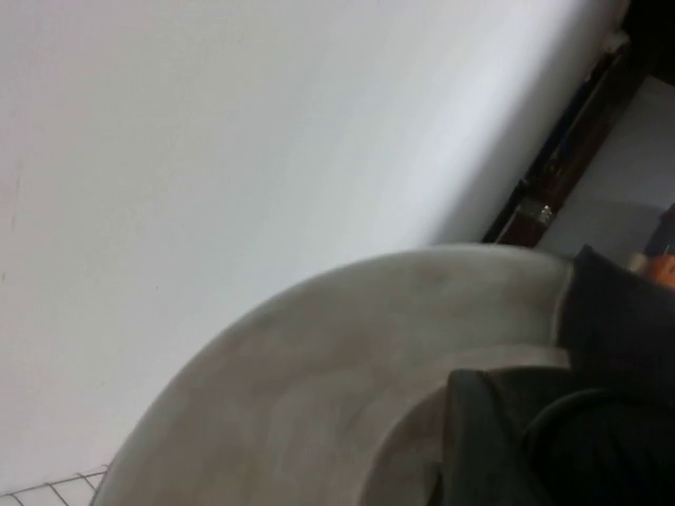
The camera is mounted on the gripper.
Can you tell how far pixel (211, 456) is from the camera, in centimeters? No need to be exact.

14cm.

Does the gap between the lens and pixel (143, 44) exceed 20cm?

Yes.

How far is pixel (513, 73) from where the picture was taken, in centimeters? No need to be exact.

104cm.

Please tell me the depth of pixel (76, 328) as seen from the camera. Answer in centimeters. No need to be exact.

47cm.

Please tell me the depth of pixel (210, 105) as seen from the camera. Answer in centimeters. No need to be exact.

45cm.

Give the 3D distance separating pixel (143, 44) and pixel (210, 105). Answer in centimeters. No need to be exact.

8cm.

